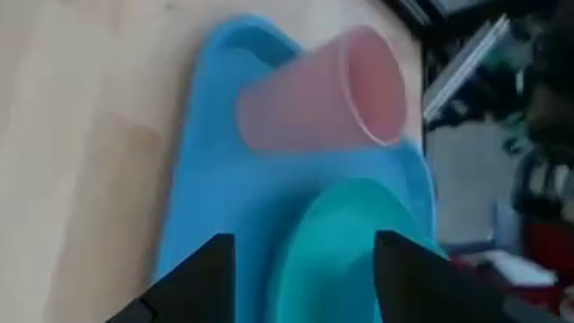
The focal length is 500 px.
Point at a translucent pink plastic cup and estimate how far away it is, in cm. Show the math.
Location: (326, 93)
Endpoints: (239, 93), (403, 85)
Size in the image = sqrt((403 - 239)^2 + (93 - 85)^2) = 164 px
Actual size ≈ 11.5 cm
Distance = focal length * actual size / size in the image = 500 * 11.5 / 164 = 35.1 cm
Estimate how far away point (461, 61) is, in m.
0.653
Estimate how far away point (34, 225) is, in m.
0.253
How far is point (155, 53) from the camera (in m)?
0.326
